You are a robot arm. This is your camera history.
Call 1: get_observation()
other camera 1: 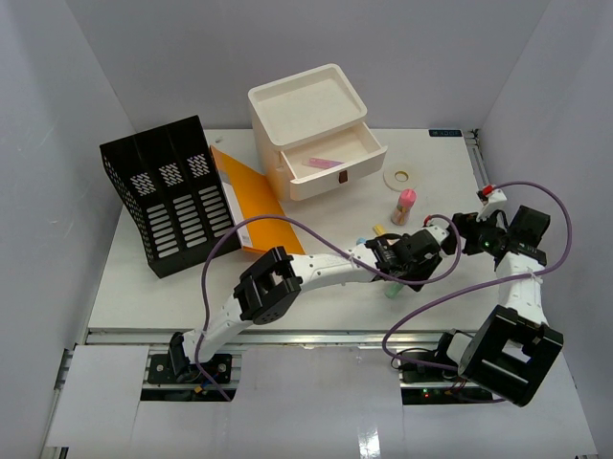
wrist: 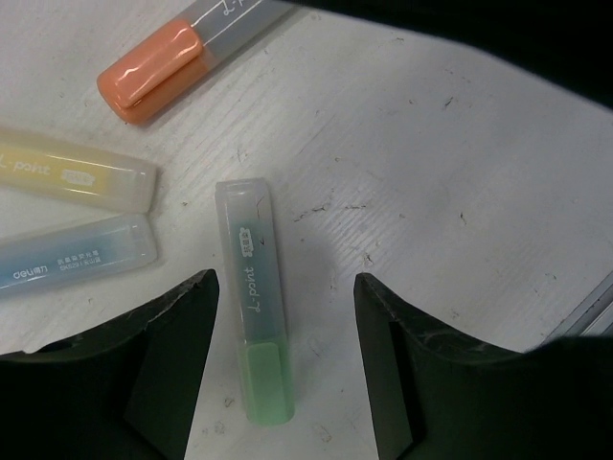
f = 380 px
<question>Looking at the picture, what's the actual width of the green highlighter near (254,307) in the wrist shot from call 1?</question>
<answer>0.8 inches</answer>
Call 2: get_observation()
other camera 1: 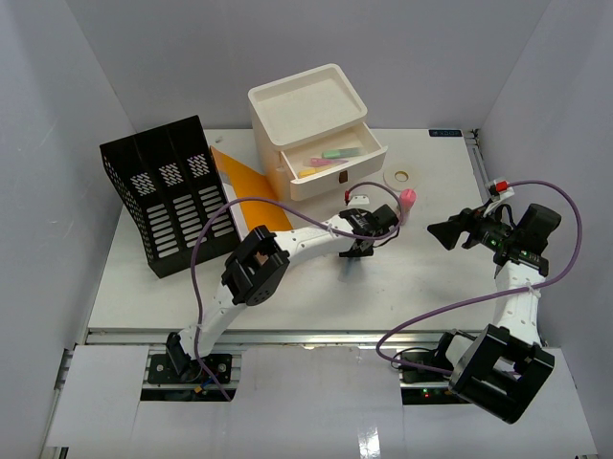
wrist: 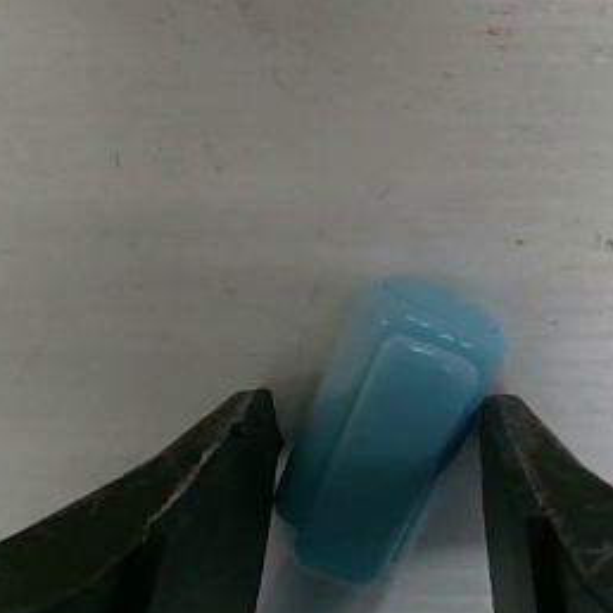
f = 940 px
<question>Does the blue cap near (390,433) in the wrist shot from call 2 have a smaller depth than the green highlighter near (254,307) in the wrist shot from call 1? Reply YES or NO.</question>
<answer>YES</answer>
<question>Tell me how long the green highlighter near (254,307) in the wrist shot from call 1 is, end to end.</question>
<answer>4.6 inches</answer>
